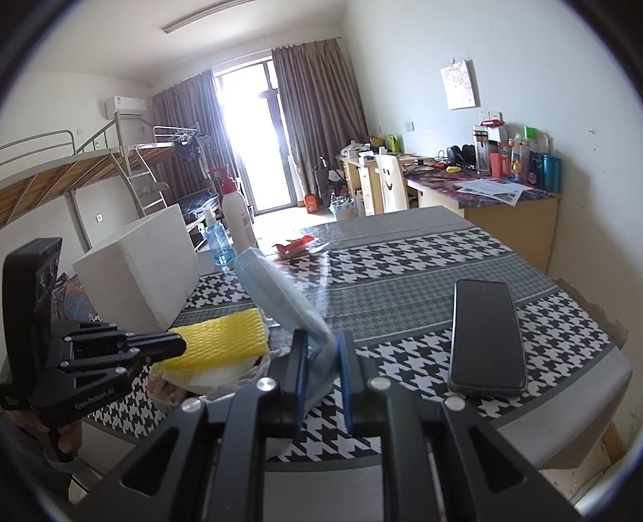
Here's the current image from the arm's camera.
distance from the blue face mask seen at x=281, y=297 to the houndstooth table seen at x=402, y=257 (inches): 11.7
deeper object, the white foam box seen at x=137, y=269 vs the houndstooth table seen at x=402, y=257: houndstooth table
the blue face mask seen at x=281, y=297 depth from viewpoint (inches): 5.1
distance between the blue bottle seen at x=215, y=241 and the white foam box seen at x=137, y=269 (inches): 8.8
